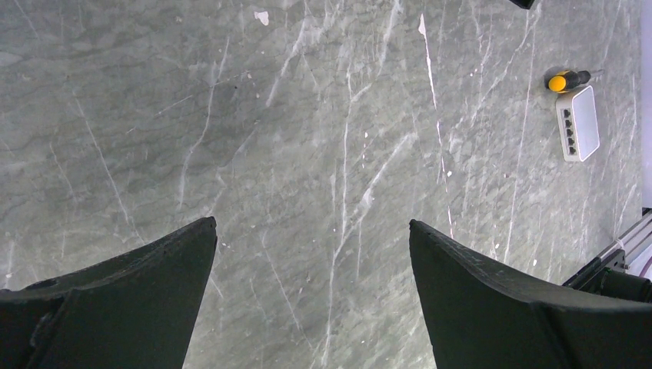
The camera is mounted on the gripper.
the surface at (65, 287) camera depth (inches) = 3
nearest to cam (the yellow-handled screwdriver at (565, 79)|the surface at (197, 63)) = surface at (197, 63)
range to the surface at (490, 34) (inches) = 16
